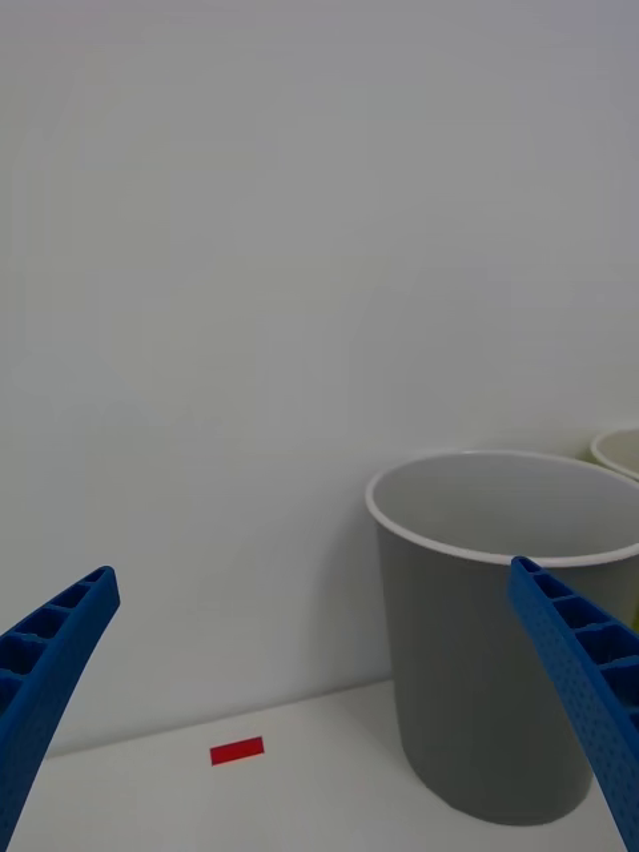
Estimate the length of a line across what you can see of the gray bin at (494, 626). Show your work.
Real size: about 28.9 cm
Opposite edges: (501, 451), (501, 823)
Size in the image = 823 - 451 = 372 px
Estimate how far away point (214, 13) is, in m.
0.360
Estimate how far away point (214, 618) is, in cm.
46.9
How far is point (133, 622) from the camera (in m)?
0.451
